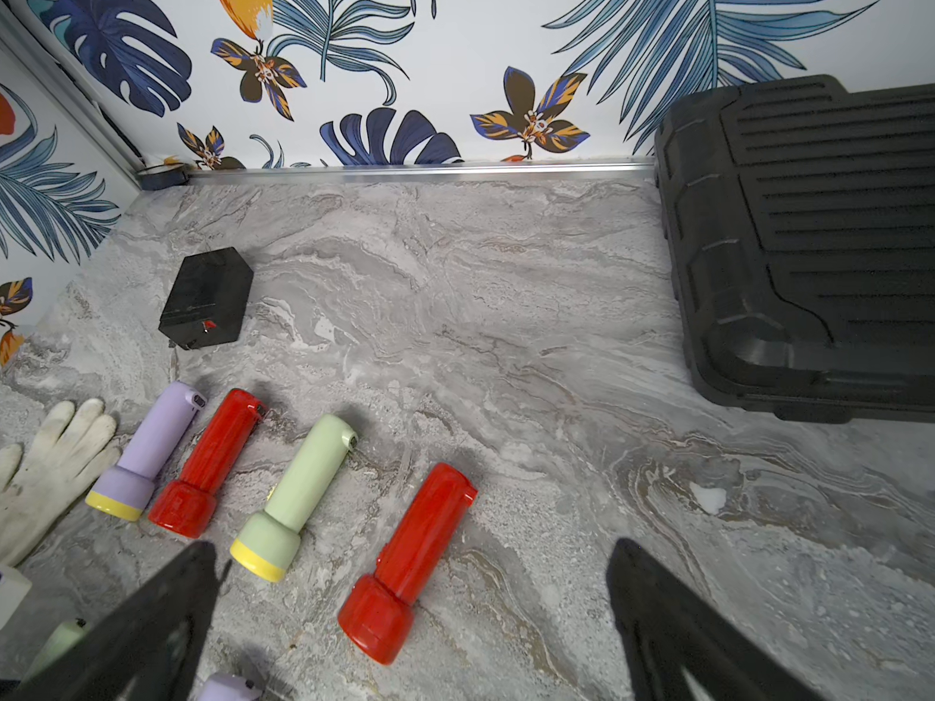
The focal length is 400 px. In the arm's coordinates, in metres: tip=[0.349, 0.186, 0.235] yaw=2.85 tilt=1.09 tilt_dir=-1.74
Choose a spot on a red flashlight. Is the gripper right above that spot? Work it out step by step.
Red flashlight: at (405, 548)
Where the gripper would land: (489, 613)
Offset right in the picture ≈ -0.052 m
Offset up in the picture ≈ 0.034 m
Picture right, in the arm's axes = (cos(yaw), sin(yaw)) = (cos(2.85), sin(2.85)) = (-0.958, 0.287)
Picture up, in the arm's axes = (-sin(yaw), cos(yaw)) = (-0.287, -0.958)
Move = offset right × picture right + offset up × picture up = -0.052 × (-0.958, 0.287) + 0.034 × (-0.287, -0.958) = (0.040, -0.047) m
Target = tip + move = (0.349, 0.186) + (0.040, -0.047) = (0.389, 0.139) m
Length of the move = √(0.040² + (-0.047)²) = 0.062 m
Lined up (within 0.02 m)? 0.062 ≥ 0.02, so no
